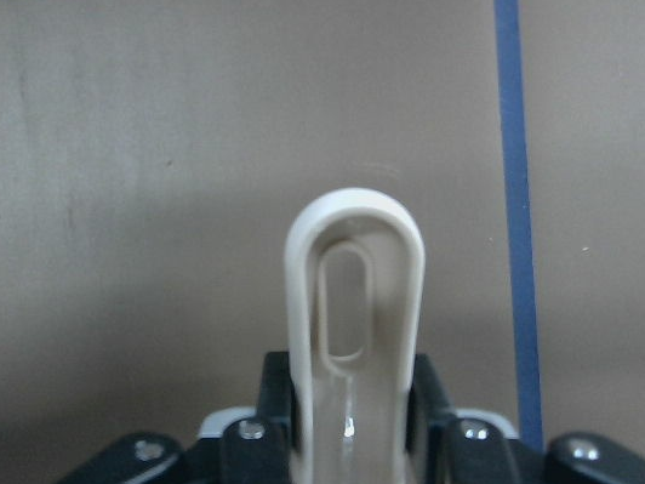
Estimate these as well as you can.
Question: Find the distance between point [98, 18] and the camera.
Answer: 0.207 meters

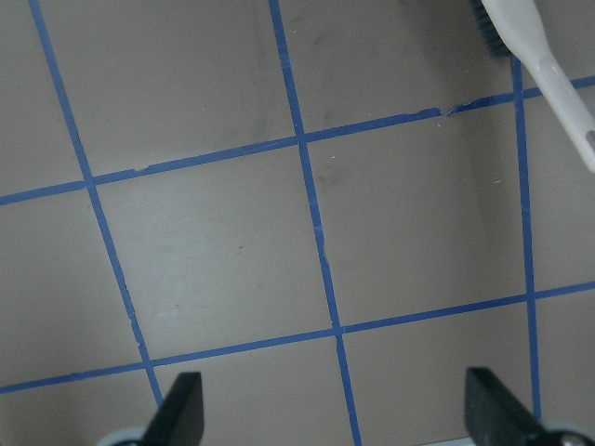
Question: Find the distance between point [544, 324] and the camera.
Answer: 0.532 meters

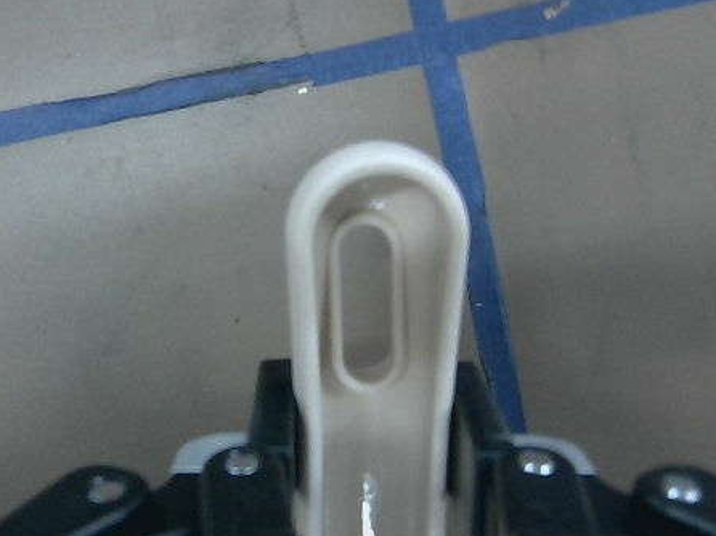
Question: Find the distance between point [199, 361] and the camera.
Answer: 0.221 meters

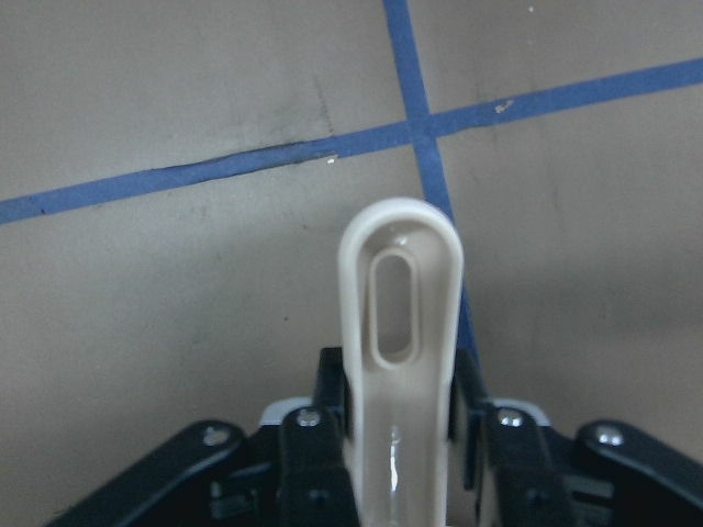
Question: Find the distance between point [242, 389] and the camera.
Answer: 0.221 meters

